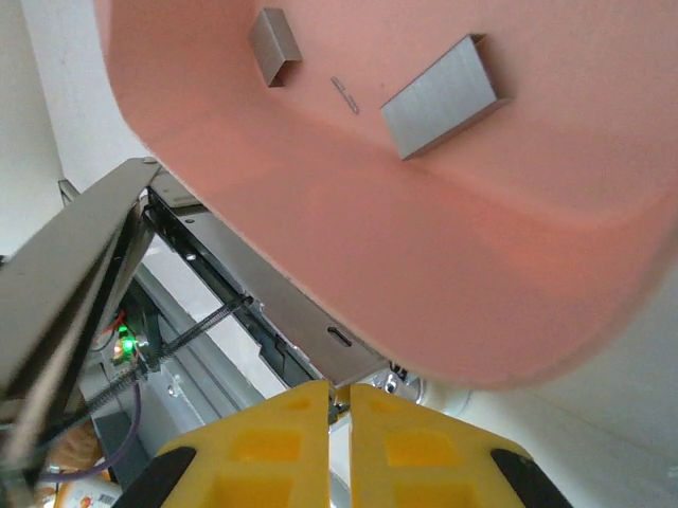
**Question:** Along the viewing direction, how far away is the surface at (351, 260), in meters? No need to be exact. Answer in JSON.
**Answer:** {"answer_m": 0.06}

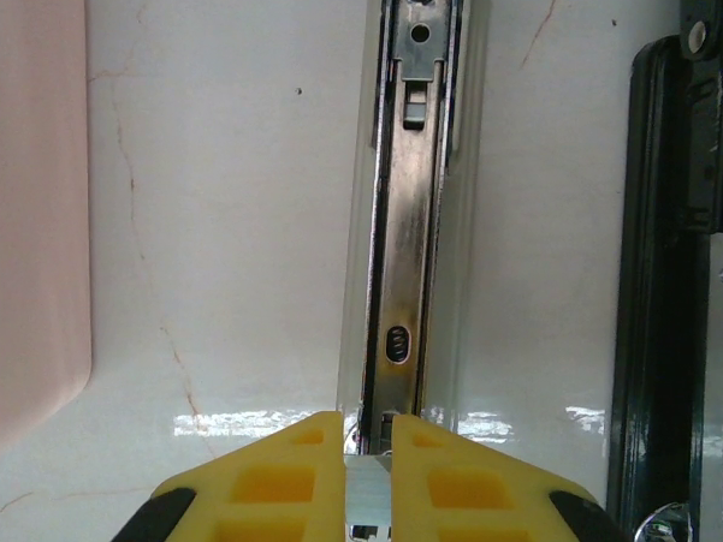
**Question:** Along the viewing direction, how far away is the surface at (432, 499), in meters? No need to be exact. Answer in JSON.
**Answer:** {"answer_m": 0.06}

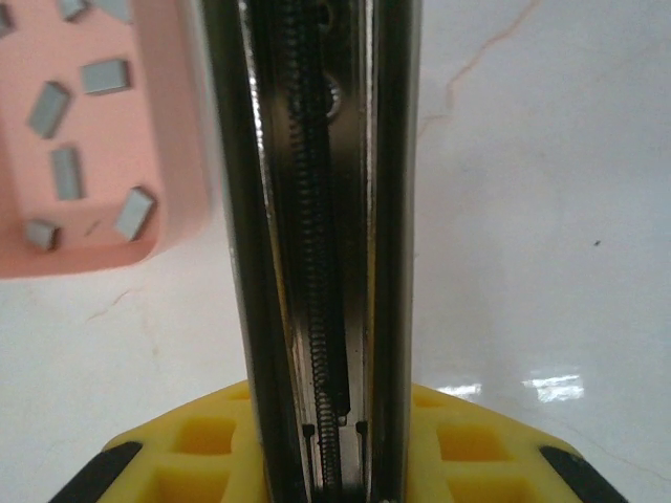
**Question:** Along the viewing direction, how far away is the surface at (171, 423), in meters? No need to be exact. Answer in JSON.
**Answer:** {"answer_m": 0.07}

